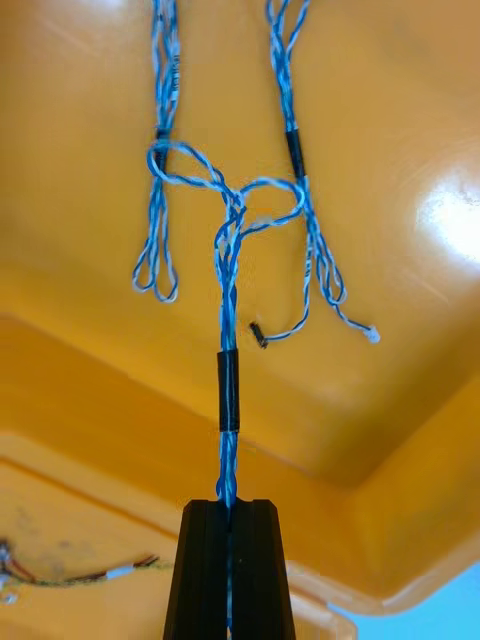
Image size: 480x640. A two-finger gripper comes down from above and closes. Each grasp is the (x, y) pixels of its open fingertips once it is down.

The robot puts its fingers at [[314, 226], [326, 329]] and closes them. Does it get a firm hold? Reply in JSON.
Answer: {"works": false, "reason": "misses"}

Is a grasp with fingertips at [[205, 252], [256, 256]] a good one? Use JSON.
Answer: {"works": false, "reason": "misses"}

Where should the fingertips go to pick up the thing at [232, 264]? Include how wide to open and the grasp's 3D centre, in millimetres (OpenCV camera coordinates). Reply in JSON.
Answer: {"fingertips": [[179, 273], [285, 289]], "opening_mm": 48, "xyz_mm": [1, -17, 176]}

